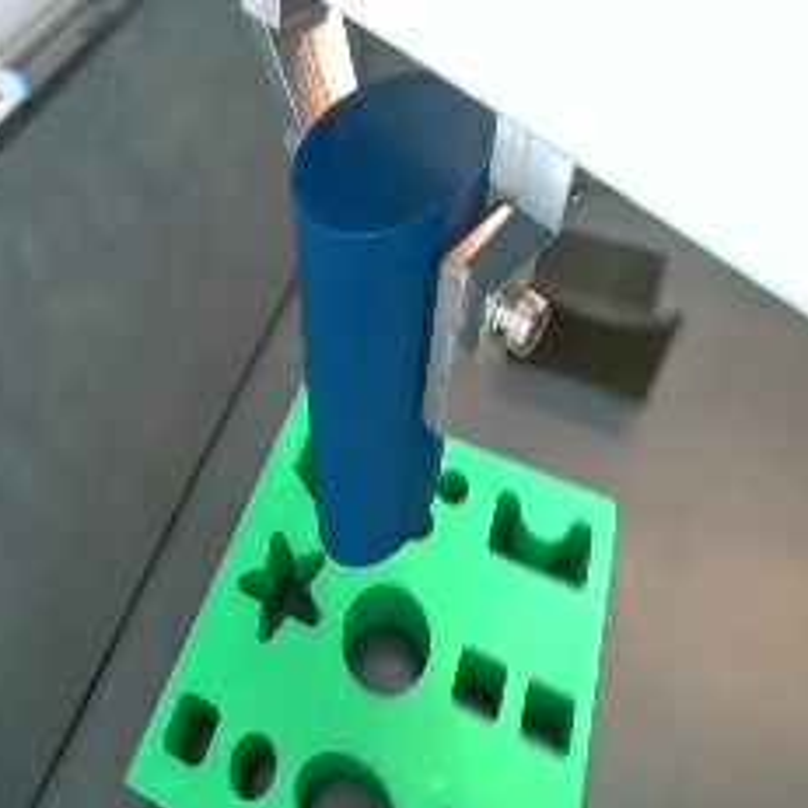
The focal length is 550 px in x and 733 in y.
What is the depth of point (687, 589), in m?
0.383
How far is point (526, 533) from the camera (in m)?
0.358
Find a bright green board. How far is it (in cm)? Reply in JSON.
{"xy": [501, 596], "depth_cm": 33.4}
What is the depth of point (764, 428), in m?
0.440
